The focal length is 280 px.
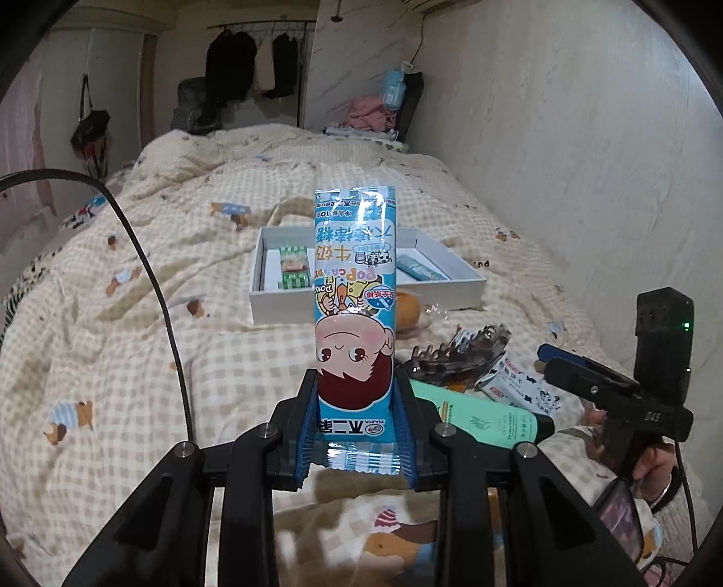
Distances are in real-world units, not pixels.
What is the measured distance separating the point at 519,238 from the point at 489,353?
55.2 centimetres

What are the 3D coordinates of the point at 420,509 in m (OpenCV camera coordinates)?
(0.031, 0.095, 0.103)

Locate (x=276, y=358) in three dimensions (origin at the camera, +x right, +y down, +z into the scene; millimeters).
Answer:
(-59, 38, 204)

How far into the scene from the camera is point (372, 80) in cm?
158.2

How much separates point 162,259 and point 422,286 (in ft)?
1.075

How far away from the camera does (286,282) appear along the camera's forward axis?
312 millimetres

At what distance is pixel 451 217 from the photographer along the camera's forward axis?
0.502 meters

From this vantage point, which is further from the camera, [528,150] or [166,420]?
[528,150]

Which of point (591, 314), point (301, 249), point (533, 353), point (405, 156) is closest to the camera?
point (533, 353)

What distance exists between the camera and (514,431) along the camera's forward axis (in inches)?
6.32

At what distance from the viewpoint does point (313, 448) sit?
0.104 metres

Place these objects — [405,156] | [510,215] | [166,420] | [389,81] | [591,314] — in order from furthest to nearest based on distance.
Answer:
1. [389,81]
2. [405,156]
3. [510,215]
4. [591,314]
5. [166,420]

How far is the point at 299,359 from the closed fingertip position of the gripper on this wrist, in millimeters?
85

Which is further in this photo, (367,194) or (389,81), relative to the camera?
(389,81)

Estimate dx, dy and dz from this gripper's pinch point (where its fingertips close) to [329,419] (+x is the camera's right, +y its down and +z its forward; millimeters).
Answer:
(-10, 10, -25)

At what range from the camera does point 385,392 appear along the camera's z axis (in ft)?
0.347

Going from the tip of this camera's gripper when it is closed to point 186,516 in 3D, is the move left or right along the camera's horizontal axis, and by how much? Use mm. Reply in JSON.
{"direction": "left", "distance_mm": 42}

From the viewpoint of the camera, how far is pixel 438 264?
40.5 cm

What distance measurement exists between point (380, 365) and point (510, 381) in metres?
0.165

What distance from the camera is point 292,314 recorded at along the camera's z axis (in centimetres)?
26.4

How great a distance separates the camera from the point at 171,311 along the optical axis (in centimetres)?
25.8

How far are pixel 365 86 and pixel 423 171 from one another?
1366 mm

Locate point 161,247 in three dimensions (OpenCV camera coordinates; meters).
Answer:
(-0.269, -0.086, 0.313)

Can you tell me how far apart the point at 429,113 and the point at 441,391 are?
1.616 m

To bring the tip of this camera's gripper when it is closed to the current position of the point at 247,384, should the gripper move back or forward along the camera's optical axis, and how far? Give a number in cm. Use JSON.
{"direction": "forward", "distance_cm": 5.5}

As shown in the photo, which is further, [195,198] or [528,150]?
[528,150]

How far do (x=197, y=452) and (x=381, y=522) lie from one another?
0.280 ft
